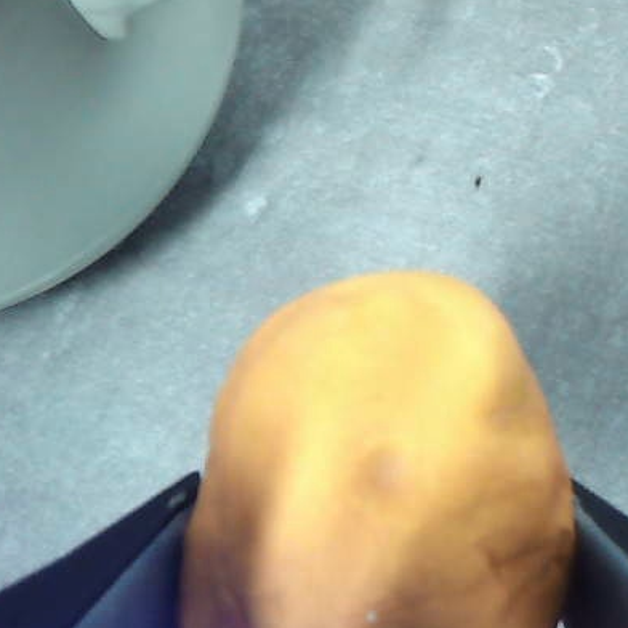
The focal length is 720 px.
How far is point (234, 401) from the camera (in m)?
0.102
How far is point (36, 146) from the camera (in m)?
0.190
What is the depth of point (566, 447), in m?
0.259
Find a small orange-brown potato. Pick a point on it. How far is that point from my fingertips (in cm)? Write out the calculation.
Where the fingertips would meet: pixel (375, 491), depth ≈ 13.4 cm
Small orange-brown potato: pixel (383, 521), depth ≈ 8.6 cm
Ahead = object depth − fingertip depth = 8.6 − 13.4 = -4.8 cm
Right of the fingertips ≈ 0.1 cm
Down from the fingertips ≈ -0.6 cm
Total distance = √(ahead² + right² + down²) = √((-4.8)² + 0.1² + (-0.6)²) = 4.8 cm
